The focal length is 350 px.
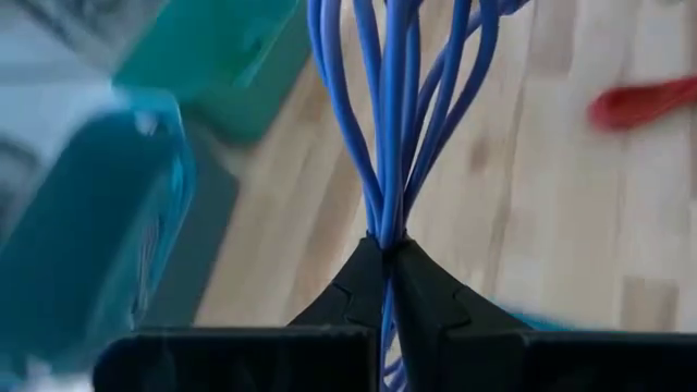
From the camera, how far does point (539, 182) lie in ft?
1.05

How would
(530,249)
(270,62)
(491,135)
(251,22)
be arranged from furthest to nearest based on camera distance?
(251,22)
(270,62)
(491,135)
(530,249)

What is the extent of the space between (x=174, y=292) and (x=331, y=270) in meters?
0.17

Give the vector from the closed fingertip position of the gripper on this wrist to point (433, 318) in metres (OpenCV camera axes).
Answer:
(0.004, 0.002, -0.048)

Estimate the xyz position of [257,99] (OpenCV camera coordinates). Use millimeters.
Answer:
(-120, -128, 451)

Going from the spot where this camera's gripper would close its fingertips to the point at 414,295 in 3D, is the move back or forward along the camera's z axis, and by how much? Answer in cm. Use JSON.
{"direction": "back", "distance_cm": 3.9}

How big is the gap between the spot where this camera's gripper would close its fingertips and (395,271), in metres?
0.03

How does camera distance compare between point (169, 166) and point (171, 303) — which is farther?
point (169, 166)

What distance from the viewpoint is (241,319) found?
1.164ft

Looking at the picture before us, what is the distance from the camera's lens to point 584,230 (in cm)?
28.9

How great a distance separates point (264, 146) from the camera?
0.45 m

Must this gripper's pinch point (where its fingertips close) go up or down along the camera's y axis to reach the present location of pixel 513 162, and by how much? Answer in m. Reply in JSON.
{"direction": "up", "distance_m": 0.054}

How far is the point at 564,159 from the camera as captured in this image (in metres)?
0.32

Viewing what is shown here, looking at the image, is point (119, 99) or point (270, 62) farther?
point (270, 62)

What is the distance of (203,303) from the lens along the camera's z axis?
0.38 metres

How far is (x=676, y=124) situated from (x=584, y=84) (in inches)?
3.30

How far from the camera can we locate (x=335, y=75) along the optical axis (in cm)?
9.2

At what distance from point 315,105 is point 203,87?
0.462 ft

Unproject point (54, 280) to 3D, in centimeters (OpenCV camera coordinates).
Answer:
(-34.5, 9.5, 40.6)

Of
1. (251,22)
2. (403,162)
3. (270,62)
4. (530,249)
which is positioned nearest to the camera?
(403,162)

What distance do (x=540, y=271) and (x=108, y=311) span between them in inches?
18.09

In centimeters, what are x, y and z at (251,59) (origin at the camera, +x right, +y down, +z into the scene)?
(-15.3, -21.4, 53.7)

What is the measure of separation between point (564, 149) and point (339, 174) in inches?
8.81

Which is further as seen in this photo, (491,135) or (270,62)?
(270,62)

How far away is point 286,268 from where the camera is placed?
36.4cm

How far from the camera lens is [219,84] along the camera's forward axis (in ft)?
1.25

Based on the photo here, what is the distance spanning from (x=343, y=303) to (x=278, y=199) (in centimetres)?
35.2
